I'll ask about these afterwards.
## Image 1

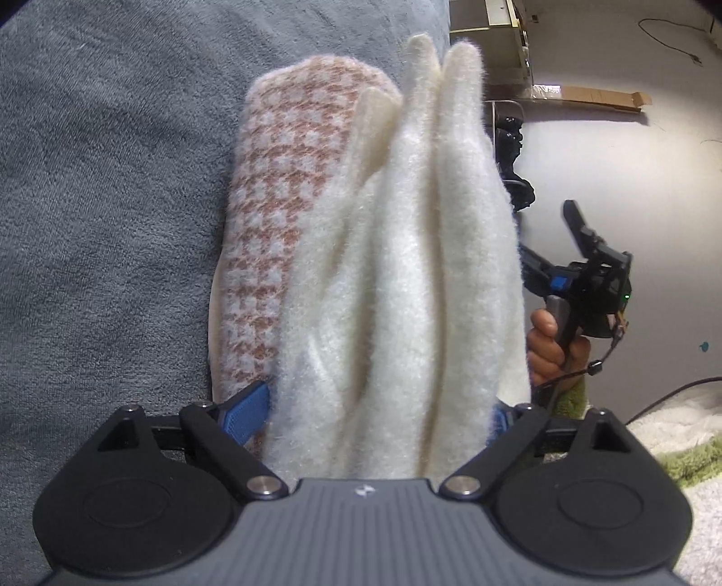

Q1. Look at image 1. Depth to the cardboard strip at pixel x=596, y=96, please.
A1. 108.4 cm

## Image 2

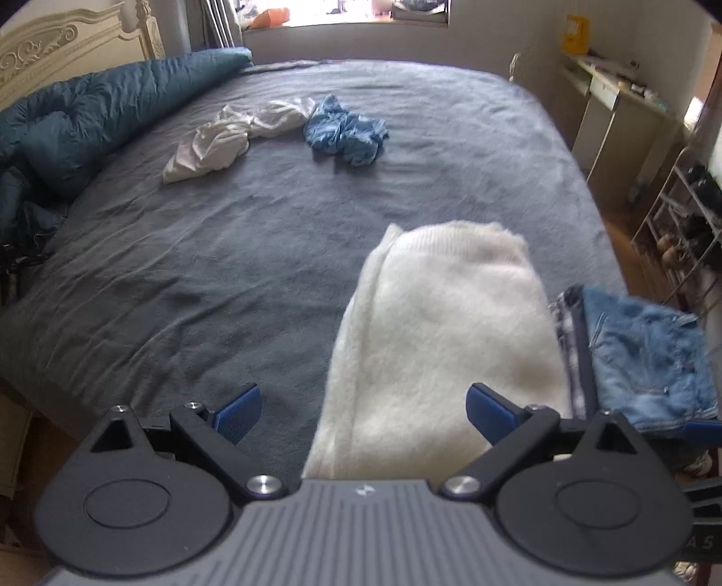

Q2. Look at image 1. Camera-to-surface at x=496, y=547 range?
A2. 4.4 cm

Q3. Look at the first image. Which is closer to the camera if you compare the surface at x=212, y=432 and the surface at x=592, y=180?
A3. The surface at x=212, y=432

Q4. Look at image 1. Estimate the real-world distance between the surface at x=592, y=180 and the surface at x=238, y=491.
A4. 166.0 cm

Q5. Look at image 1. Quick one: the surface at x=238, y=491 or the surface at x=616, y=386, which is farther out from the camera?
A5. The surface at x=616, y=386

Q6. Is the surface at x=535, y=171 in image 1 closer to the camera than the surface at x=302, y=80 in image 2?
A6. No

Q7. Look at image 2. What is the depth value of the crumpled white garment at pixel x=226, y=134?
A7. 70.3 cm

